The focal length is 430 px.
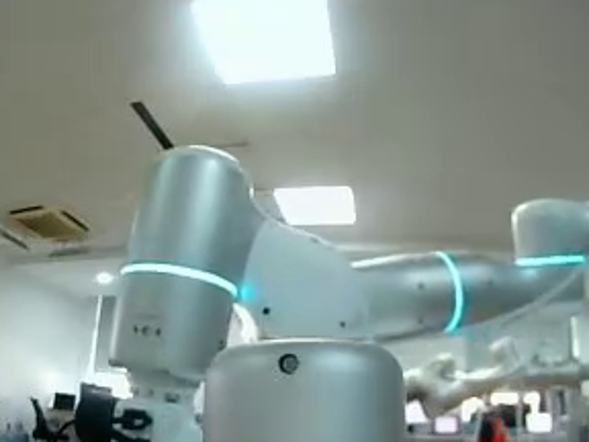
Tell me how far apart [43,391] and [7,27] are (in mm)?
4722

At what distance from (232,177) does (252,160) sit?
2720 millimetres

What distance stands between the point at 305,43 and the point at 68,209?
110.26 inches

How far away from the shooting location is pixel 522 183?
2.991 metres

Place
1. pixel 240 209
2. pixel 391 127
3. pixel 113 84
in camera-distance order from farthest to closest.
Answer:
pixel 391 127
pixel 113 84
pixel 240 209

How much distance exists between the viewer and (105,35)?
1.934 meters

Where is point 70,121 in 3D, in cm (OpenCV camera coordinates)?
(-144.7, -71.8, 253.8)

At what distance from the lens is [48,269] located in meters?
4.791

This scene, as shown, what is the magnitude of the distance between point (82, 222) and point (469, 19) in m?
3.667

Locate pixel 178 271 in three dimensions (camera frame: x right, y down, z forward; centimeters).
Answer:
(-8.5, 3.5, 30.9)

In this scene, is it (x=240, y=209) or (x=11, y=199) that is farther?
(x=11, y=199)

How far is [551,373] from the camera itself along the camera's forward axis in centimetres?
164.9

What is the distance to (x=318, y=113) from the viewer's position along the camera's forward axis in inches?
100.77

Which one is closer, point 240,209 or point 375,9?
point 240,209

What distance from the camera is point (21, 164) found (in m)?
2.928

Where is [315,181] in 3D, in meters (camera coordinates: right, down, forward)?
(0.159, -0.305, 3.282)

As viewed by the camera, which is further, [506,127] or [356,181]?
[356,181]

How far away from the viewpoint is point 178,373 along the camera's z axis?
284mm

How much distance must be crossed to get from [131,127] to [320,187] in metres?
1.450

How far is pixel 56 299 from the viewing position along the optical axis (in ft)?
17.295

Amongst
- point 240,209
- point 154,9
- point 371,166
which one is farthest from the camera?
point 371,166

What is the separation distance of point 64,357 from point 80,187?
3.137 meters

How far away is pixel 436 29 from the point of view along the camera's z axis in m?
1.894
